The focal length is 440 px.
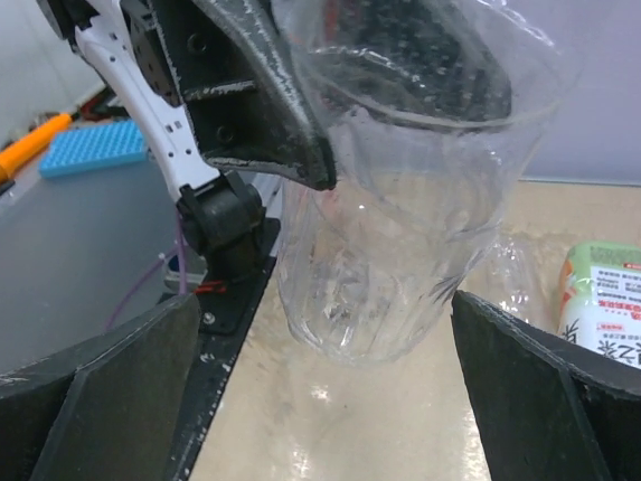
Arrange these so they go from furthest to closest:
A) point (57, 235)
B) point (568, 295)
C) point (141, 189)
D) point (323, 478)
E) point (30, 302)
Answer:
point (141, 189) → point (57, 235) → point (30, 302) → point (568, 295) → point (323, 478)

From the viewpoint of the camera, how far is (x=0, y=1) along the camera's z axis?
89.09 inches

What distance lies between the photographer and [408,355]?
0.470 metres

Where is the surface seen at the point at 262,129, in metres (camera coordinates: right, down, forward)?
(-0.017, -0.032, 0.129)

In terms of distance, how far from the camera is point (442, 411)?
16.59 inches

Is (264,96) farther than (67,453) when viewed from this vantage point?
Yes

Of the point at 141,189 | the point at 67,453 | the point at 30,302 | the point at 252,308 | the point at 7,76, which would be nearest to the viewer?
the point at 67,453

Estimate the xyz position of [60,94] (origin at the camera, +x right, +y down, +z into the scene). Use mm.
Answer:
(-1591, -895, 2712)

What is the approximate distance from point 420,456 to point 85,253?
53.2 centimetres

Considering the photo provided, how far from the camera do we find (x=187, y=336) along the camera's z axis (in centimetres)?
13.7

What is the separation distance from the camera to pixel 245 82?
0.419 ft

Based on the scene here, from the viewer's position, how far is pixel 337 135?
9.6 centimetres

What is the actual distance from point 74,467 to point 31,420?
0.65 inches

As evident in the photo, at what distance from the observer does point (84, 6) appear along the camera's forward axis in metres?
0.424

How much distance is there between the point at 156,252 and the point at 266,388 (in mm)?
279

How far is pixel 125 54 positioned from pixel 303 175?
1.387ft

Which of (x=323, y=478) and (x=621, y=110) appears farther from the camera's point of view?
(x=621, y=110)

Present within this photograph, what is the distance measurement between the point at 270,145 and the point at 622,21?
23.99 inches

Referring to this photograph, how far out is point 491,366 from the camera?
4.33 inches

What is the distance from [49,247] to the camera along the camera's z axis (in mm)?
664

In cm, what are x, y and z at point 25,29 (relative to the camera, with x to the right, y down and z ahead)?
(-161.2, -115.1, 242.2)

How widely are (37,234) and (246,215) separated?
413 millimetres

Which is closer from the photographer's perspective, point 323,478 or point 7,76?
point 323,478
